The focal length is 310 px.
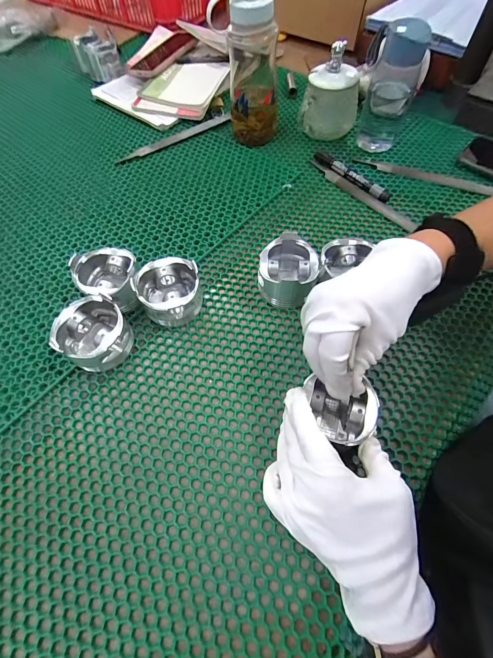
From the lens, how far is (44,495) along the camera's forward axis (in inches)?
11.66

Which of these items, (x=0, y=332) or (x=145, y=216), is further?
(x=145, y=216)

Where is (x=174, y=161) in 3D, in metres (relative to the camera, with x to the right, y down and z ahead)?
(-0.121, -0.285, 0.527)

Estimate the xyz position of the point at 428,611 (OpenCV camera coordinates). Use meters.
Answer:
(0.119, 0.185, 0.204)

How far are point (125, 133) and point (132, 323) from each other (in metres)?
0.41

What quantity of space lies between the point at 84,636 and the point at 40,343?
282 millimetres

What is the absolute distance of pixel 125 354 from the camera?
1.186 feet

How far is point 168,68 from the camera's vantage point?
60.7 centimetres

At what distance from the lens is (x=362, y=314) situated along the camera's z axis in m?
0.24

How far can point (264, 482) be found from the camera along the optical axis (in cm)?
28.6

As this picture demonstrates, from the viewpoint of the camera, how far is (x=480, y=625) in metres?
0.31

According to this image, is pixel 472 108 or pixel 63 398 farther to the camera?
pixel 472 108

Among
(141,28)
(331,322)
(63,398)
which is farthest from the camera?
(141,28)

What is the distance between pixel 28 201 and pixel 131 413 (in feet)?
1.32

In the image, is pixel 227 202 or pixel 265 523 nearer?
pixel 265 523

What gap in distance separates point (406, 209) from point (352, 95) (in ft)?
0.65

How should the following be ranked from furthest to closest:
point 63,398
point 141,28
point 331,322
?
1. point 141,28
2. point 63,398
3. point 331,322

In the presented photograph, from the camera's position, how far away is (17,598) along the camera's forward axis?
0.26 metres

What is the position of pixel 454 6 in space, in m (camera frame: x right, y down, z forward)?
(0.419, -0.650, 0.626)

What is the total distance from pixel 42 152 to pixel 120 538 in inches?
24.68

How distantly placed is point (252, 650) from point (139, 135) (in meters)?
0.72

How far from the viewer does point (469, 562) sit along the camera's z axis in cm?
23.7

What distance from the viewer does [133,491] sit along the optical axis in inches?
11.62
